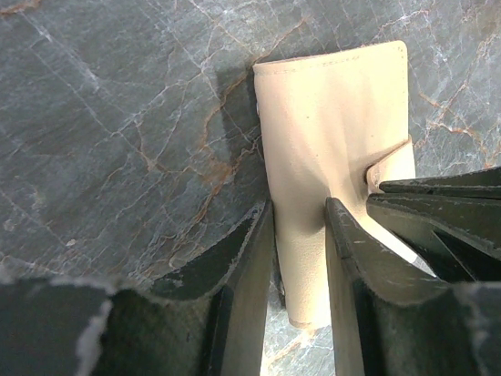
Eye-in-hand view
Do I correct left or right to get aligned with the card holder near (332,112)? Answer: Right
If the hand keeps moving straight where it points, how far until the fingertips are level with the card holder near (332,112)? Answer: 0.9 in
